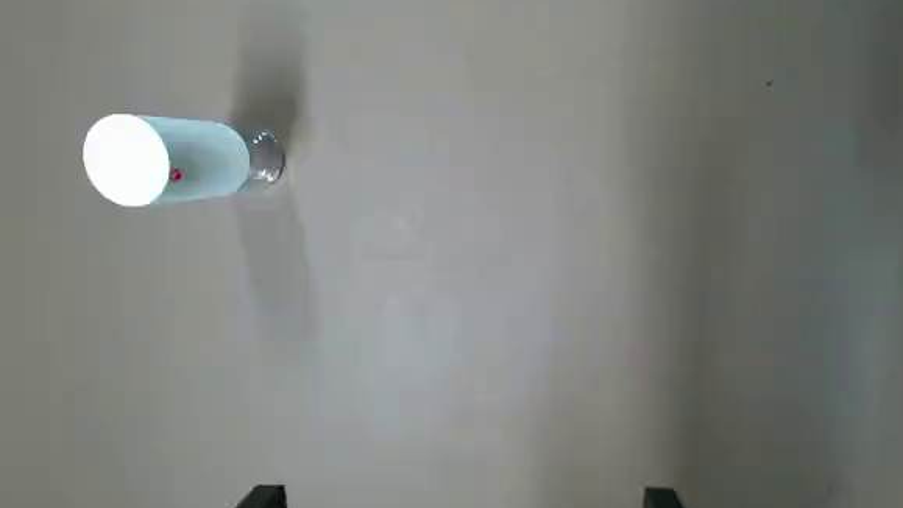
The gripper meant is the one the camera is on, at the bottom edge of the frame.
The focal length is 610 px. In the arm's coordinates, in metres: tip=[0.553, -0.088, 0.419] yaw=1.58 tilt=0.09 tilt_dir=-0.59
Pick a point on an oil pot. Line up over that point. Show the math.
Oil pot: pixel (164, 158)
Spot straight below the gripper: (524, 263)
Gap right in the picture ≈ -0.226 m
Gap up in the picture ≈ 0.092 m
Picture right, in the arm's axes = (cos(yaw), sin(yaw)) = (cos(1.58), sin(1.58)) = (-0.009, 1.000)
Picture up, in the arm's axes = (-sin(yaw), cos(yaw)) = (-1.000, -0.009)
Move = gap right · picture right + gap up · picture up = -0.226 · (-0.009, 1.000) + 0.092 · (-1.000, -0.009) = (-0.090, -0.227) m
New position = tip + move = (0.553, -0.088) + (-0.090, -0.227) = (0.463, -0.315) m
Distance to move = √((-0.090)² + (-0.227)²) = 0.244 m
Lined up before moving (within 0.02 m)? 0.244 ≥ 0.02, so no
